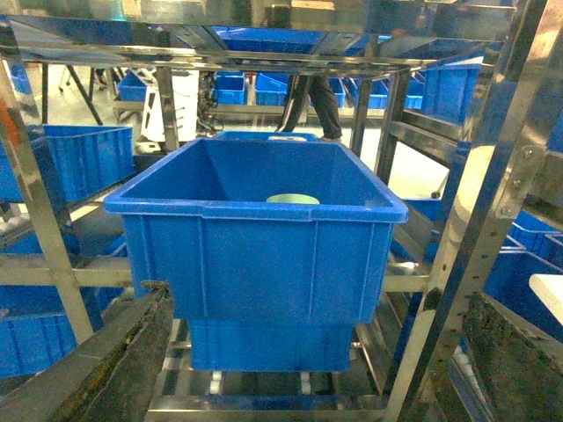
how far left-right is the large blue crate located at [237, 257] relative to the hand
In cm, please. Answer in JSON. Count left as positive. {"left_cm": 7.1}
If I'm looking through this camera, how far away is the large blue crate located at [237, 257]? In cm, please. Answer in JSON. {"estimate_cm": 42.3}
